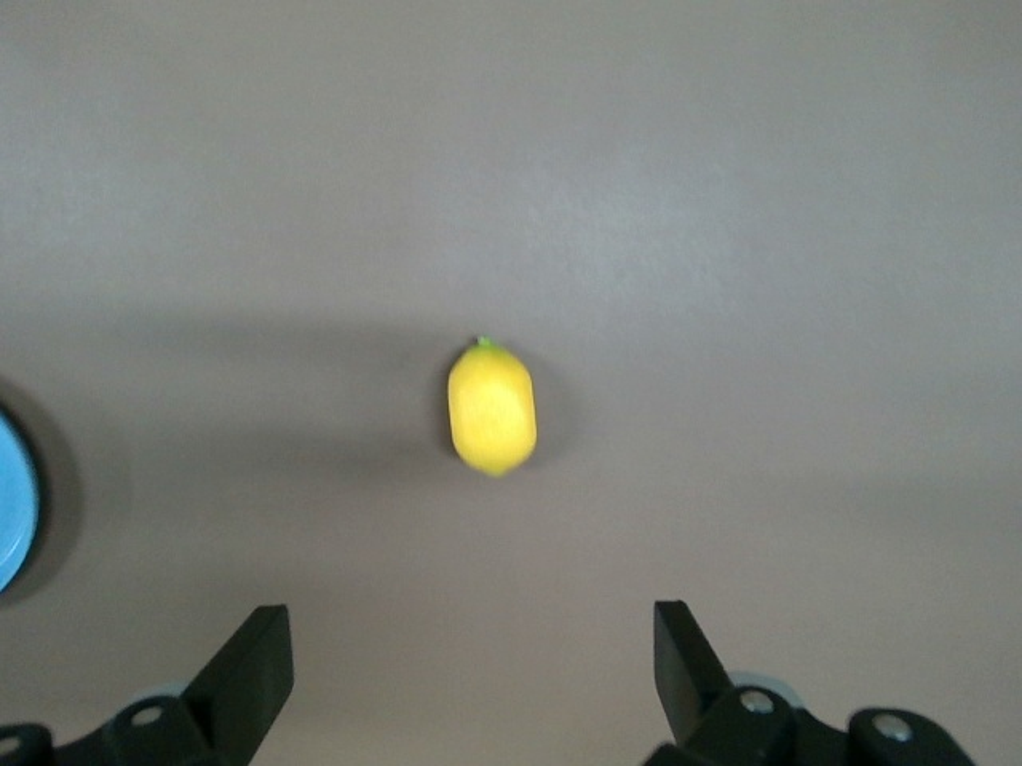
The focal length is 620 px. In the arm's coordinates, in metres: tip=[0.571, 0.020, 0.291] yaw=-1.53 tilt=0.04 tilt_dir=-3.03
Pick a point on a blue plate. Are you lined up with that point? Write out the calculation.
Blue plate: pixel (19, 479)
Where the gripper would land: (493, 425)
Error right in the picture ≈ -0.342 m
Error up in the picture ≈ -0.046 m
Picture right, in the arm's axes = (cos(yaw), sin(yaw)) = (cos(-1.53), sin(-1.53)) = (0.041, -0.999)
Picture up, in the arm's axes = (-sin(yaw), cos(yaw)) = (0.999, 0.041)
Move = error right * picture right + error up * picture up = -0.342 * (0.041, -0.999) + (-0.046) * (0.999, 0.041) = (-0.060, 0.340) m
New position = tip + move = (0.571, 0.020) + (-0.060, 0.340) = (0.511, 0.360) m
Length of the move = sqrt((-0.060)^2 + 0.340^2) = 0.345 m
Lined up (within 0.02 m)? 0.345 >= 0.02, so no
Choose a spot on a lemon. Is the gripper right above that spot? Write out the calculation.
Lemon: pixel (491, 402)
Where the gripper would land: (493, 425)
Error right in the picture ≈ -0.001 m
Error up in the picture ≈ 0.015 m
Picture right, in the arm's axes = (cos(yaw), sin(yaw)) = (cos(-1.53), sin(-1.53)) = (0.041, -0.999)
Picture up, in the arm's axes = (-sin(yaw), cos(yaw)) = (0.999, 0.041)
Move = error right * picture right + error up * picture up = -0.001 * (0.041, -0.999) + 0.015 * (0.999, 0.041) = (0.015, 0.002) m
New position = tip + move = (0.571, 0.020) + (0.015, 0.002) = (0.586, 0.022) m
Length of the move = sqrt(0.015^2 + 0.002^2) = 0.015 m
Lined up (within 0.02 m)? 0.015 < 0.02, so yes
